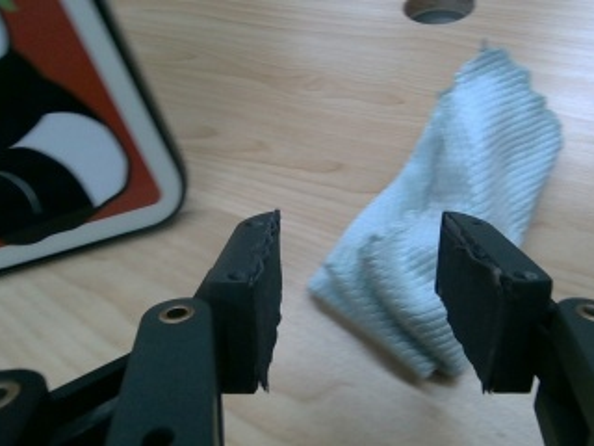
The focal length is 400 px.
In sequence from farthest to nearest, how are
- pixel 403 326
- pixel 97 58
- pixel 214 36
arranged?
pixel 214 36 → pixel 97 58 → pixel 403 326

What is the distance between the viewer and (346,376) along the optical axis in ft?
0.49

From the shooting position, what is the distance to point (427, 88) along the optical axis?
0.23 metres

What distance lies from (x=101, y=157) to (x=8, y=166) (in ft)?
0.13

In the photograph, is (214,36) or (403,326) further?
(214,36)

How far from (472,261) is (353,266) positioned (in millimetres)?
68

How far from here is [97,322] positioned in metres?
0.19

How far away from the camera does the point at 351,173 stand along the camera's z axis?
205 mm

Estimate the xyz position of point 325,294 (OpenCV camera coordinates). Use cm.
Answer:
(1.1, 2.8, 15.7)

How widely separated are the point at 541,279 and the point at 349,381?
0.10 meters

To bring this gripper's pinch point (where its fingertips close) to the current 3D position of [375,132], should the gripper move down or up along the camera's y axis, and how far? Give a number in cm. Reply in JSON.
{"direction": "up", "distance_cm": 5.6}

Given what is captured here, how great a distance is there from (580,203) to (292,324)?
0.14 m

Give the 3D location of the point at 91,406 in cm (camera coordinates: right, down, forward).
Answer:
(-3.2, 2.9, 6.5)

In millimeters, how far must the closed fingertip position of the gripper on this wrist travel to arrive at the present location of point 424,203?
56

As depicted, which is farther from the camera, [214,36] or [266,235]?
[214,36]

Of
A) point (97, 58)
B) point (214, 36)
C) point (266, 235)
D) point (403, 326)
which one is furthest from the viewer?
point (214, 36)

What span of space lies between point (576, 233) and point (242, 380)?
0.15 metres

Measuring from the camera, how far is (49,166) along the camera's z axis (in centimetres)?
18.5

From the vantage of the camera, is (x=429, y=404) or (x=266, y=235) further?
(x=429, y=404)

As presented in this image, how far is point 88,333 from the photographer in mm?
186

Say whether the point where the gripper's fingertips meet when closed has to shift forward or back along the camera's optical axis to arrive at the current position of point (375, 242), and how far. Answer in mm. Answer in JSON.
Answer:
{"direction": "forward", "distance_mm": 23}

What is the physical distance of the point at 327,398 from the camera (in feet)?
0.48

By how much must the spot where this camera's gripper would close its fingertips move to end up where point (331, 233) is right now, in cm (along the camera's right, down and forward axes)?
(-0.1, -0.2, 7.6)

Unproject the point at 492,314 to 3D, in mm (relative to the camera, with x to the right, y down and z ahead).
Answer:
(35, 17, 70)

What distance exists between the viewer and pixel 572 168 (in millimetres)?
177

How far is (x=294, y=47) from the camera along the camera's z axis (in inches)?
11.15

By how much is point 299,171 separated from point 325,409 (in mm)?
117
